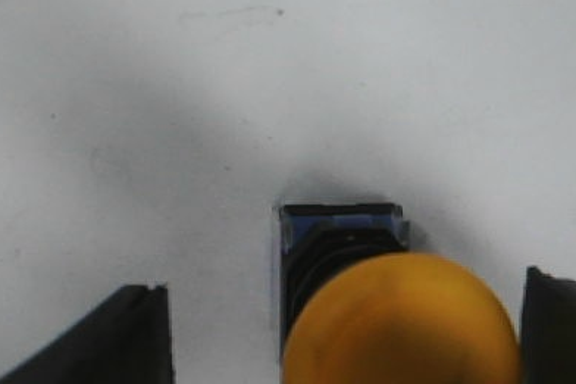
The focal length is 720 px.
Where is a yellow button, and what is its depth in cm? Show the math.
Position in the image: (400, 364)
Endpoints: (282, 375), (519, 375)
Size in the image = 519 − 282 = 237 px
Real size ≈ 3.8 cm
Distance from the camera = focal length × real size / size in the image = 720 × 3.8 / 237 = 11.5 cm
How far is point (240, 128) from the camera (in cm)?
17.7
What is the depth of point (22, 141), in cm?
16.8
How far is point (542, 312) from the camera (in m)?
0.115
